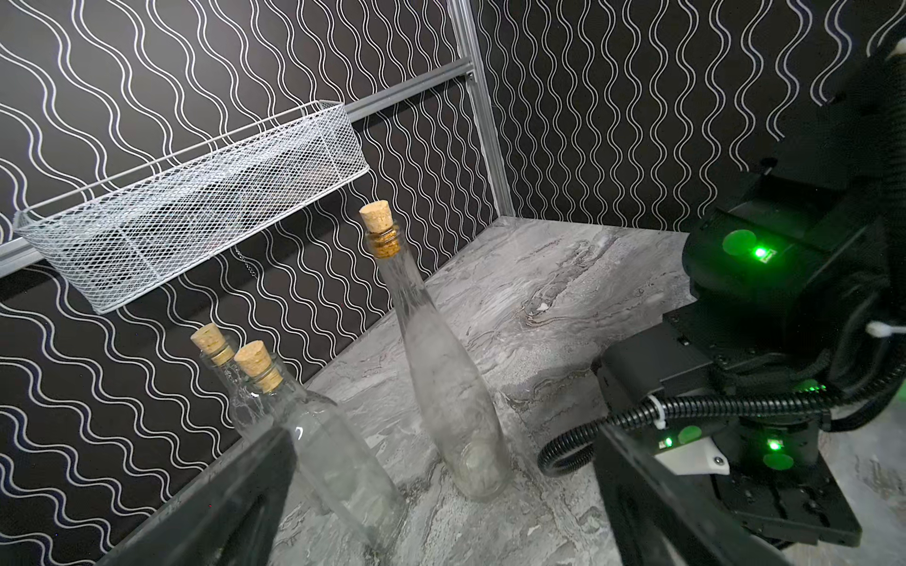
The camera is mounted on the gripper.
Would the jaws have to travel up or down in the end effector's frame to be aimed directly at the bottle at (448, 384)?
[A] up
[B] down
[B] down
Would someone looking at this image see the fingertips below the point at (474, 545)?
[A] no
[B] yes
[A] no
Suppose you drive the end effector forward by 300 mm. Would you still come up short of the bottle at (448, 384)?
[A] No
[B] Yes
[A] No
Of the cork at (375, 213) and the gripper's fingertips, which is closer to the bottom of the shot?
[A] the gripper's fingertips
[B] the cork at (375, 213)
[A] the gripper's fingertips
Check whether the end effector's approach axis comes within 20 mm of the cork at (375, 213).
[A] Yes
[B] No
[B] No
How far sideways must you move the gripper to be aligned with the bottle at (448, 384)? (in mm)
2 mm right
